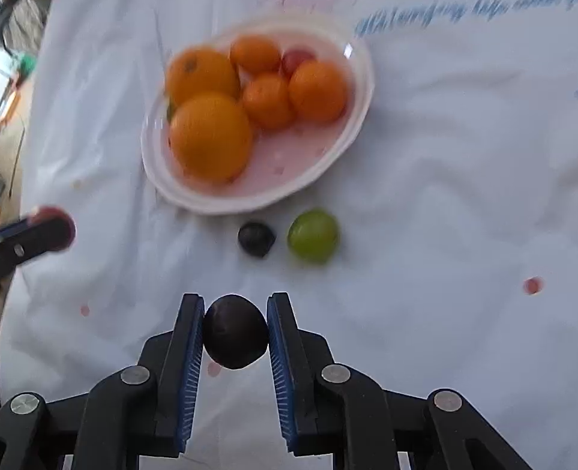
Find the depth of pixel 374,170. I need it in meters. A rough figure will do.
0.23 m

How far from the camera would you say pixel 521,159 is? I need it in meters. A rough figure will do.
0.19 m

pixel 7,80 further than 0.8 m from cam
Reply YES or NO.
YES

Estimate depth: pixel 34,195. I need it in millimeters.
350 mm

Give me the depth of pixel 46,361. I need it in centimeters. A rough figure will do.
26 cm

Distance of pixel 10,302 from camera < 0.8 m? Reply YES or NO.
YES

